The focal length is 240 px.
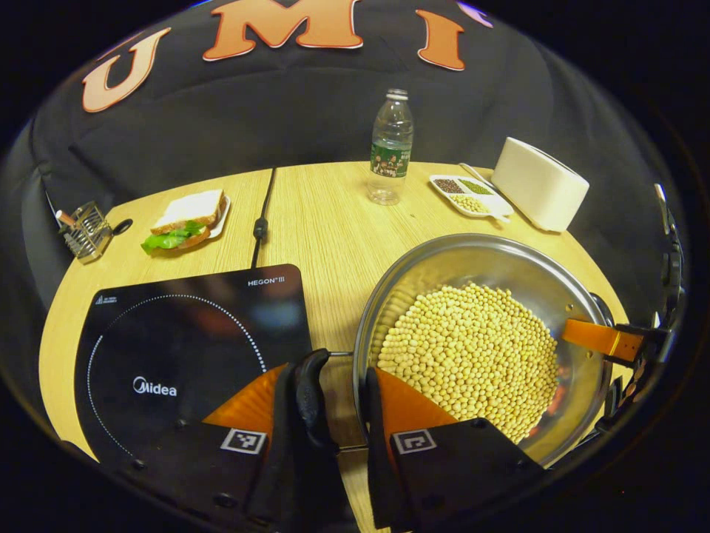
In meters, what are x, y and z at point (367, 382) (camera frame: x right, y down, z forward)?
(0.009, 0.073, 0.118)

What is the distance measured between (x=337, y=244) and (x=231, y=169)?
42.6 cm

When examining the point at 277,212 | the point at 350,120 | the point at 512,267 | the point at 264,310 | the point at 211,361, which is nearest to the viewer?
the point at 211,361

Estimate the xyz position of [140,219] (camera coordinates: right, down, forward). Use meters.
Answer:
(-0.471, -0.124, 0.356)

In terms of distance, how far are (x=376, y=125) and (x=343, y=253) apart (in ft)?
0.787

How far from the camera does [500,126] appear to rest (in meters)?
0.530

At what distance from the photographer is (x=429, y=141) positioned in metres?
0.570

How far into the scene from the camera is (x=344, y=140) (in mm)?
517

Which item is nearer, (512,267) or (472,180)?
(512,267)

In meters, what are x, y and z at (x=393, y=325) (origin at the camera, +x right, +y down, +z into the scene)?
(0.036, 0.060, 0.208)

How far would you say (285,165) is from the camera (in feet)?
1.780

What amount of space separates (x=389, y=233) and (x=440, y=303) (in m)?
0.158

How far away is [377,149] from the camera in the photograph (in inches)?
13.20

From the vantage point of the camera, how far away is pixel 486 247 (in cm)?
22.3

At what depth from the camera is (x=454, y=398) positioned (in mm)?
161

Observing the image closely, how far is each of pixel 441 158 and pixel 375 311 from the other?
0.676 meters

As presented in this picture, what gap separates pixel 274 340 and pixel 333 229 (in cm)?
22.5

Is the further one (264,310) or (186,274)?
(186,274)

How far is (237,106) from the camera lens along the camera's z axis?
0.364 m

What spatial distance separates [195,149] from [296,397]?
0.630m

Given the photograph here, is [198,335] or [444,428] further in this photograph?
[198,335]

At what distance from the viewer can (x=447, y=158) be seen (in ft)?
2.073

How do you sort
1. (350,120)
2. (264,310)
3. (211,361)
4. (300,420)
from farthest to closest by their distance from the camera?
(350,120)
(264,310)
(211,361)
(300,420)
